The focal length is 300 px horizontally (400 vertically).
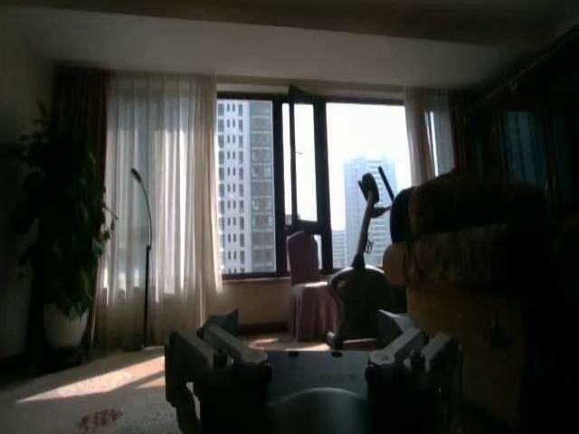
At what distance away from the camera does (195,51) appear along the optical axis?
121.96 inches

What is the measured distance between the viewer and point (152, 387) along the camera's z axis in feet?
6.425

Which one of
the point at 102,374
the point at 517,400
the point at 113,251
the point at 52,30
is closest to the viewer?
the point at 517,400

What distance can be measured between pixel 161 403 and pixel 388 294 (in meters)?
2.080

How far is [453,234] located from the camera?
1.409m

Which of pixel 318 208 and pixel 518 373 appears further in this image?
pixel 318 208

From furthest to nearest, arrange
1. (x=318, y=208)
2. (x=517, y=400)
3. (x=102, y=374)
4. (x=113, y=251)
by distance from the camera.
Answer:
(x=318, y=208), (x=113, y=251), (x=102, y=374), (x=517, y=400)

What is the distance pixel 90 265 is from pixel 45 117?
44.23 inches

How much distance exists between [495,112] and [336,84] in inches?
78.75

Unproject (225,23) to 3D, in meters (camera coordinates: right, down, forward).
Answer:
(-0.613, -1.343, 2.673)

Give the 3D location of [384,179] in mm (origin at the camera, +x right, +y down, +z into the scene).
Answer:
(895, -303, 2876)

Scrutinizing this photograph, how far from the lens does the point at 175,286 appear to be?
332.1 centimetres

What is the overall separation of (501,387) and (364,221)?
1852 millimetres

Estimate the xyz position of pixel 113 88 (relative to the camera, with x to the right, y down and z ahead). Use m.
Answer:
(-2.111, -1.170, 3.447)

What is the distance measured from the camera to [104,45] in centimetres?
294.3

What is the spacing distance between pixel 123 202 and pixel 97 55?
46.99 inches

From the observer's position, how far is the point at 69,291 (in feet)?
8.167

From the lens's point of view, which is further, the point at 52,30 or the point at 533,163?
the point at 533,163

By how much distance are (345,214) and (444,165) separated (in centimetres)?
145.1

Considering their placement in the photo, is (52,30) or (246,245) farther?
(246,245)

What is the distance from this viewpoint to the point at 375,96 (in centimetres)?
415.3

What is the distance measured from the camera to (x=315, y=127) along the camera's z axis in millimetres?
4023

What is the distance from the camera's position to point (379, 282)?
2.873 meters
